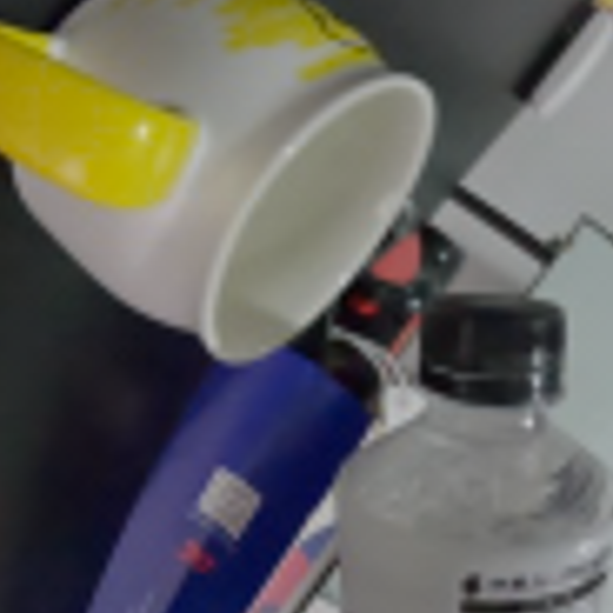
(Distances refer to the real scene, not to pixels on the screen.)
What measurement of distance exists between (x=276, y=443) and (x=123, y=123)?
291mm

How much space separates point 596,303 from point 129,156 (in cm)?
83.0

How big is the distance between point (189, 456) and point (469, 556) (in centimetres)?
30.2

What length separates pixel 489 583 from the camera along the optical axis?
8.1 centimetres

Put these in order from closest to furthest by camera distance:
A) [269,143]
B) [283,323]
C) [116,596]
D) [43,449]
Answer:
1. [269,143]
2. [283,323]
3. [43,449]
4. [116,596]

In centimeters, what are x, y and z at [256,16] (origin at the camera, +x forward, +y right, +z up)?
(10.9, -1.4, 5.9)

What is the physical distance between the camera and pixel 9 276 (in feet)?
0.56

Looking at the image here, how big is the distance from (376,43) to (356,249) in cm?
14.4

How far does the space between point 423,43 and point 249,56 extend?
0.23 m

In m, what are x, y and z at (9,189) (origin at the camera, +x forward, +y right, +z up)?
(0.150, -0.089, 0.037)

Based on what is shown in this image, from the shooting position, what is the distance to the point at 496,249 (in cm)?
124.0

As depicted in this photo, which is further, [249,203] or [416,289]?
[416,289]

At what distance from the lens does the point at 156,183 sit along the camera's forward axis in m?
0.09

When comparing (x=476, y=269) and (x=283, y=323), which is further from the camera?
(x=476, y=269)

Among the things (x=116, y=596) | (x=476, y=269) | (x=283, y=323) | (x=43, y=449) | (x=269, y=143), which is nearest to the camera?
(x=269, y=143)

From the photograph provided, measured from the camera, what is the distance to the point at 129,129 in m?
0.08

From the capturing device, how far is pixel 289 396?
1.126 ft

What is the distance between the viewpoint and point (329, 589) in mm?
812

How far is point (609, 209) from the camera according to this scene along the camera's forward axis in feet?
3.96

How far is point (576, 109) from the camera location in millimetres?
1261

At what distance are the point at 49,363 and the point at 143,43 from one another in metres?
0.14

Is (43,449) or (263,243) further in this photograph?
(43,449)

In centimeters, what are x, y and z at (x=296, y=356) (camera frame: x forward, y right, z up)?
(34.0, -0.6, -2.8)
